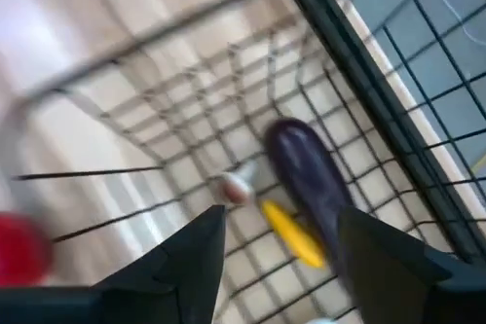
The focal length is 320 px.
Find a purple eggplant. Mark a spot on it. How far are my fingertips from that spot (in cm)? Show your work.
Where the fingertips would meet: at (289, 222), depth ≈ 10.9 cm
Purple eggplant: at (300, 157), depth ≈ 21.6 cm
Forward = object depth - fingertip depth = 21.6 - 10.9 = 10.7 cm
Right of the fingertips ≈ 1.8 cm
Down from the fingertips ≈ -2.6 cm
Straight-line distance = √(forward² + right² + down²) = √(10.7² + 1.8² + (-2.6)²) = 11.2 cm
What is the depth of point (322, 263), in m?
0.240
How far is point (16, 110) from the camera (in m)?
0.242
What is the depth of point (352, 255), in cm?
9.3
